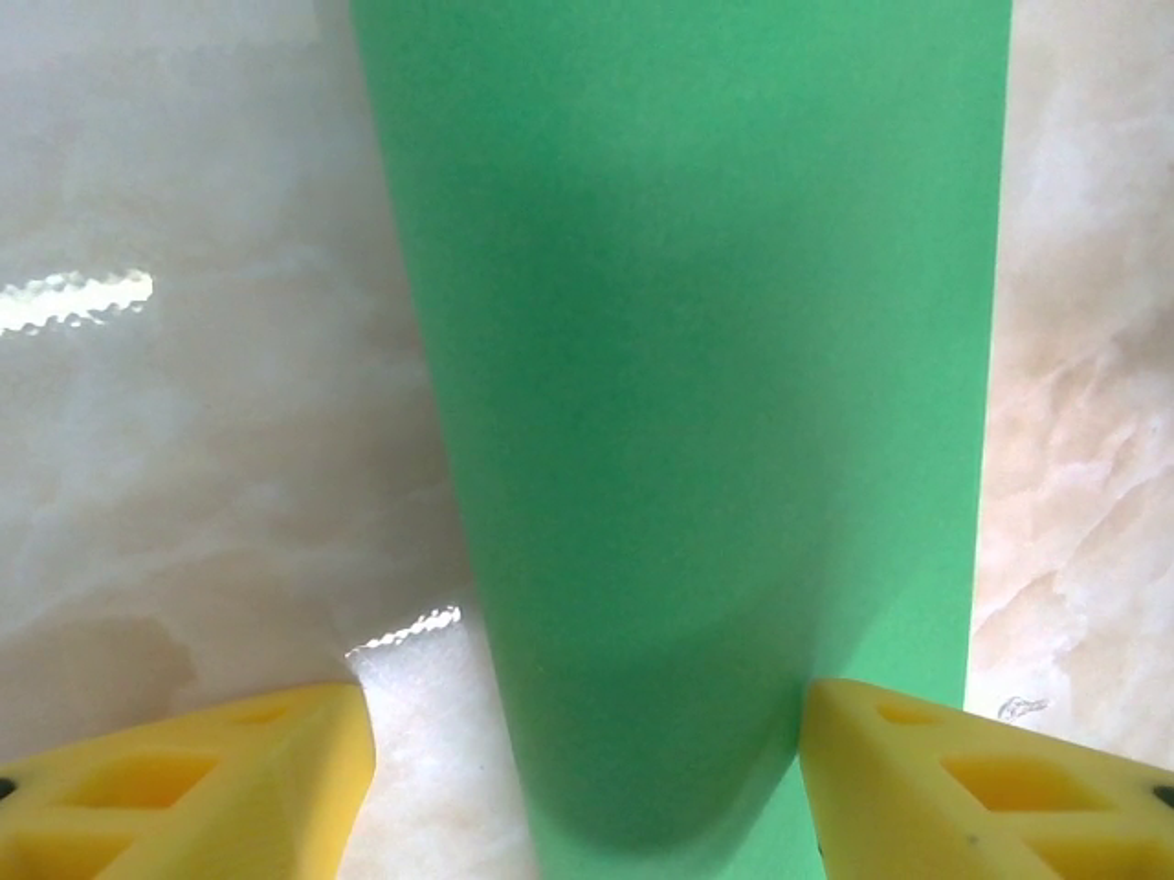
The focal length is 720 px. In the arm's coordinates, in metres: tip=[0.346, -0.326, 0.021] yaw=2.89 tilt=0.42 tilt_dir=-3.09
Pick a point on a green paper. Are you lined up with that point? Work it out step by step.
Green paper: at (699, 224)
Going straight down, the gripper lands at: (576, 701)
Gap right in the image ≈ 0.014 m
Gap up in the image ≈ 0.060 m
Image right, in the arm's axes = (cos(yaw), sin(yaw)) = (cos(2.89), sin(2.89)) = (-0.969, 0.249)
Image up, in the arm's axes = (-sin(yaw), cos(yaw)) = (-0.249, -0.969)
Move = gap right * image right + gap up * image up = 0.014 * (-0.969, 0.249) + 0.060 * (-0.249, -0.969) = (-0.029, -0.055) m
New position = tip + move = (0.346, -0.326) + (-0.029, -0.055) = (0.317, -0.381) m
Length of the move = sqrt((-0.029)^2 + (-0.055)^2) = 0.062 m
Lined up (within 0.02 m)? 0.062 >= 0.02, so no
